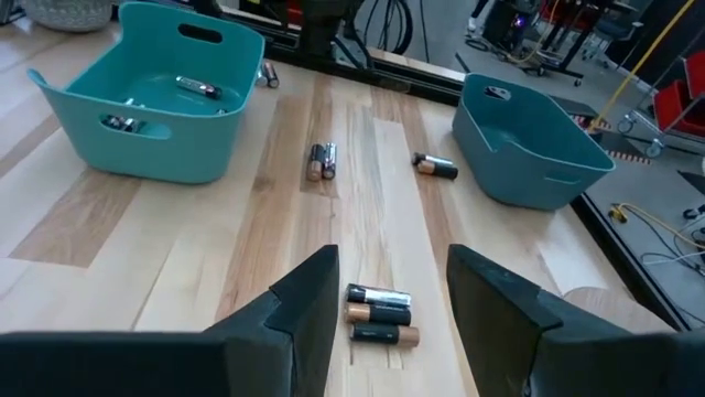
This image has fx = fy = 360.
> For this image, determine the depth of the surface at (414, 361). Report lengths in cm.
The surface at (414, 361) sits about 25 cm away.
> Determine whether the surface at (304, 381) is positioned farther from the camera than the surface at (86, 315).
no
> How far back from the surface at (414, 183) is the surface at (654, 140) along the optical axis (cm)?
Roughly 278 cm farther from the camera.
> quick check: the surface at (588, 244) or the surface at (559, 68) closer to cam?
It looks like the surface at (588, 244) is nearer.
